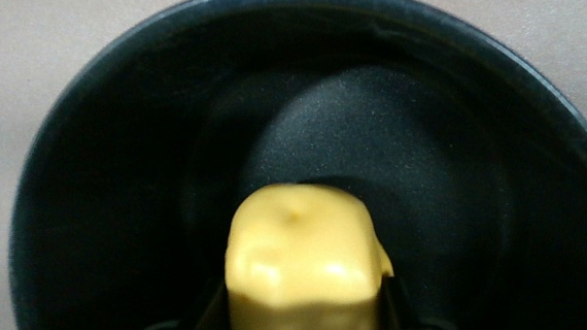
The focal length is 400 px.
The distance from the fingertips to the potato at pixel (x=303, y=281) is 31mm.
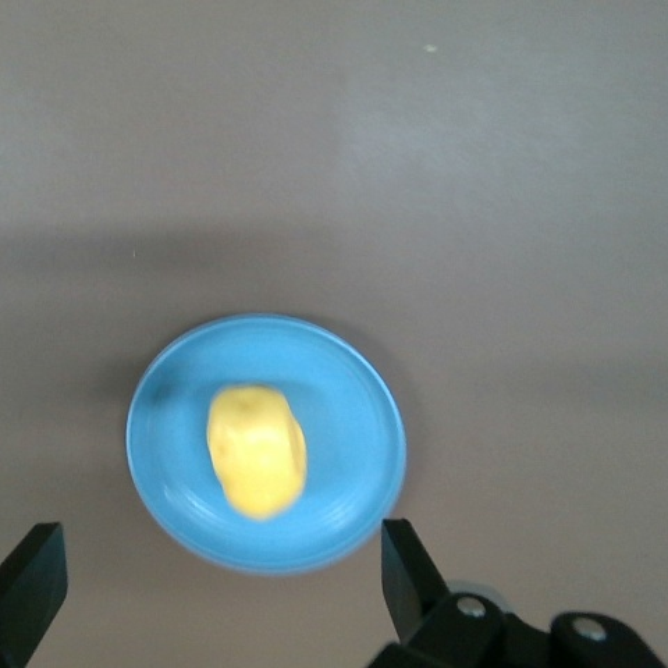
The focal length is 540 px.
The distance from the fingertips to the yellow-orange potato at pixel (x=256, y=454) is 178mm.
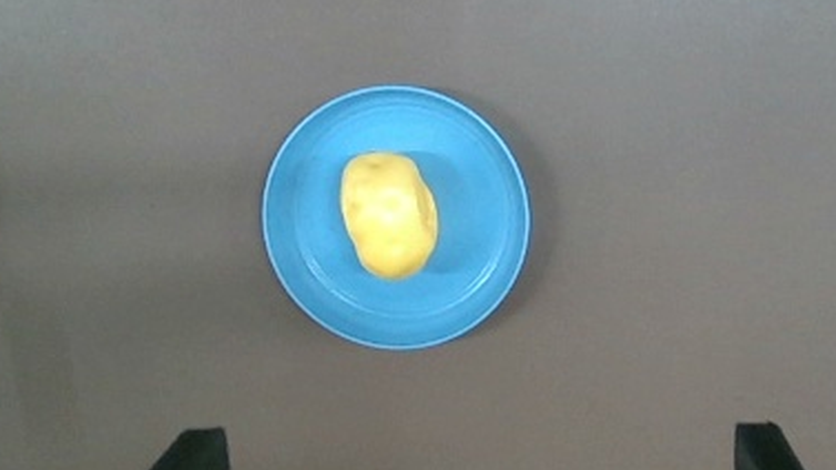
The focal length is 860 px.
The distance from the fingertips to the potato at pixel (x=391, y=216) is 443mm.
